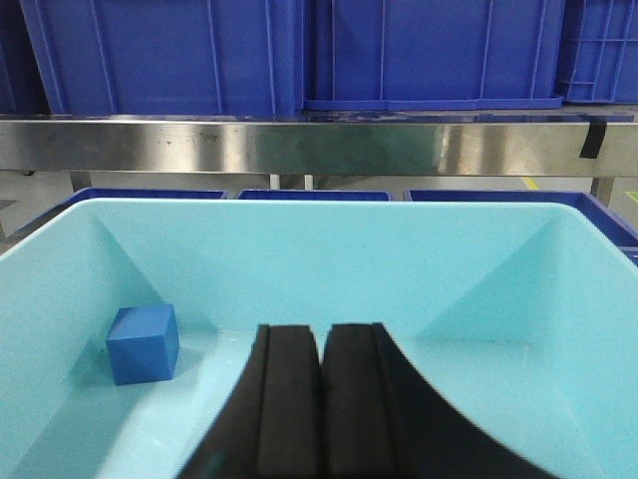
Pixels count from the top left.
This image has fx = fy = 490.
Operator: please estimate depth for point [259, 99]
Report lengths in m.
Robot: 0.598 metres
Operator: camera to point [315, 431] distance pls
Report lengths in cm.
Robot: 7.3 centimetres
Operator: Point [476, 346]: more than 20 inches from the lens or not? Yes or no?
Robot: No
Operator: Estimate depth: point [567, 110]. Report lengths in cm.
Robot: 65.4 centimetres
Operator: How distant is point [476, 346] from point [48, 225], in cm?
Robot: 28.7 centimetres
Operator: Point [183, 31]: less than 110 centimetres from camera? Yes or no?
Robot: Yes
